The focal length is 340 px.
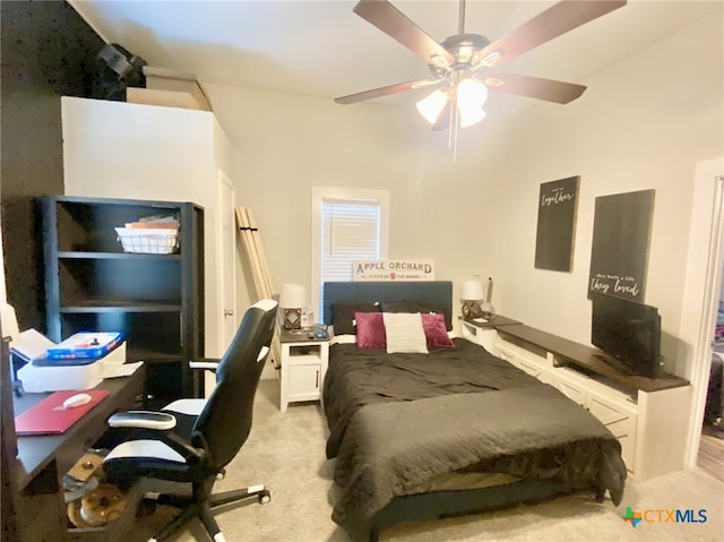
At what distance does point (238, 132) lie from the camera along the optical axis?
3305 millimetres

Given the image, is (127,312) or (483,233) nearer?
(127,312)

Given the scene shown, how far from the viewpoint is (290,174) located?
3.49 metres

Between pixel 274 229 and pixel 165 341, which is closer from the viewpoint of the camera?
pixel 165 341

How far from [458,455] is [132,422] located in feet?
4.79

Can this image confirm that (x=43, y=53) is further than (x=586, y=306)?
No

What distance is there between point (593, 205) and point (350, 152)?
2322 mm

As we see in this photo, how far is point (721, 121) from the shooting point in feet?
6.59

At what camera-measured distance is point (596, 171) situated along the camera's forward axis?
278 cm

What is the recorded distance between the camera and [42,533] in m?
1.09

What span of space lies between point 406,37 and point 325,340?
90.9 inches

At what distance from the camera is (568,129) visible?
3.01m

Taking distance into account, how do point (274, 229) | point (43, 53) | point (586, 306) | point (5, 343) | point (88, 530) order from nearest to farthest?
point (5, 343)
point (88, 530)
point (43, 53)
point (586, 306)
point (274, 229)

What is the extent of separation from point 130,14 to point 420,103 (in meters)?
1.98

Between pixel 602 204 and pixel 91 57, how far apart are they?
3.96 meters

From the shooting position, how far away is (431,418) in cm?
183

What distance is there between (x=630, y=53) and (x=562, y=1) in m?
2.00

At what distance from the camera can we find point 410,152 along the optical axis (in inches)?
149

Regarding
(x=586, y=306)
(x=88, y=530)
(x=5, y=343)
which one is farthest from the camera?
(x=586, y=306)

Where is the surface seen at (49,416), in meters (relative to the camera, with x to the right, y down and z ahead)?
(-1.19, 0.56, 1.29)

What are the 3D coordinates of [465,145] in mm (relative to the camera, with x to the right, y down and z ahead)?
(1202, -1458, 3928)

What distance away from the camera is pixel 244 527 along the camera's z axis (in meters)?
1.75

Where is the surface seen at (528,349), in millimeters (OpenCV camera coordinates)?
(1575, 737, 3193)
